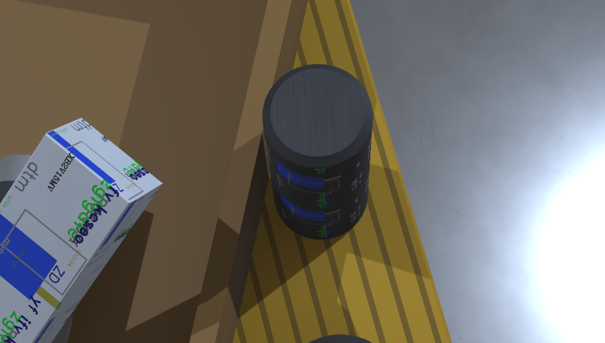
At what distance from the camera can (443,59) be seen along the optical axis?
1.593 metres

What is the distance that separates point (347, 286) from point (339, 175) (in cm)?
11.5

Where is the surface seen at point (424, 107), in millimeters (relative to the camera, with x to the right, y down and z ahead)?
(139, -72, 1575)

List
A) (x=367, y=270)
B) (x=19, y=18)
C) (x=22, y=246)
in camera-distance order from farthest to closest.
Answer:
(x=19, y=18), (x=367, y=270), (x=22, y=246)

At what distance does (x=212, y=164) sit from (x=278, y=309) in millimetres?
92

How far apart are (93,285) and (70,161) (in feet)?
0.542

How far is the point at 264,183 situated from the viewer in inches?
30.47

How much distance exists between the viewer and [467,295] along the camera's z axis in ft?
4.935

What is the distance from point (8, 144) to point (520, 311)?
0.823 meters

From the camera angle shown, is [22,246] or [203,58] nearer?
[22,246]

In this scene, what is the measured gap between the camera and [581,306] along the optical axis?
1497 mm

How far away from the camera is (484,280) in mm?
1509

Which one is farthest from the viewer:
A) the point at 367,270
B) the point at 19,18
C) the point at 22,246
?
the point at 19,18

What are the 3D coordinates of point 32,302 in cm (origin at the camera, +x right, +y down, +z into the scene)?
(-12.5, 6.1, 64.4)

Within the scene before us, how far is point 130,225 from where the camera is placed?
25.84 inches

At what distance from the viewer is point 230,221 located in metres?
0.706

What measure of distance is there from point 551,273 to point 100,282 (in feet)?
2.731

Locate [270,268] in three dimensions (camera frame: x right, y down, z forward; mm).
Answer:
(-18, 54, 775)

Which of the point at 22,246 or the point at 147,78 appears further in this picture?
the point at 147,78

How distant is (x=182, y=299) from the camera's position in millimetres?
768

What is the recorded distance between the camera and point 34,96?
2.652ft

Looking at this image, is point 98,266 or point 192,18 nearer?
point 98,266

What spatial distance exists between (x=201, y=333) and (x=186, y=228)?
0.105m
